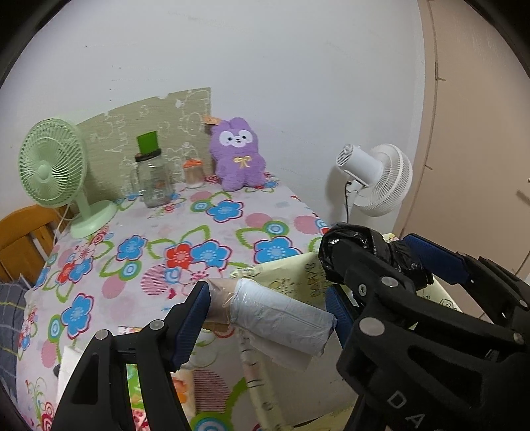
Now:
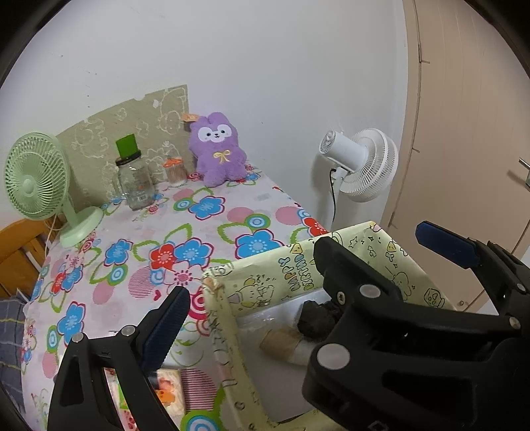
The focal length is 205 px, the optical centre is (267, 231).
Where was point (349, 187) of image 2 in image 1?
[363, 201]
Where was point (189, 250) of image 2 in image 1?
[207, 252]
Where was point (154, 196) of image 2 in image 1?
[171, 196]
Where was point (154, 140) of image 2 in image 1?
[174, 140]
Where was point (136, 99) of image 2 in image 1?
[159, 98]
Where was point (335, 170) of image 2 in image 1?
[350, 183]
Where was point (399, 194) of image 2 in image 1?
[410, 210]
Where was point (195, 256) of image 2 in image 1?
[213, 258]
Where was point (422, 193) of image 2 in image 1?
[432, 210]
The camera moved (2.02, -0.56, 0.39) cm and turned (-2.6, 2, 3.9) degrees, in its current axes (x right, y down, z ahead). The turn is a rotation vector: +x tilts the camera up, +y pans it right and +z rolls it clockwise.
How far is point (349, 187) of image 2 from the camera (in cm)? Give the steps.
Match in image 1: (363, 201)
Lens distortion: too large to triangulate
Depth by eye ≈ 67.0 cm
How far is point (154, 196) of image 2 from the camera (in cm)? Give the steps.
Match in image 1: (171, 196)
Lens distortion: too large to triangulate
Depth by eye ≈ 47.1 cm
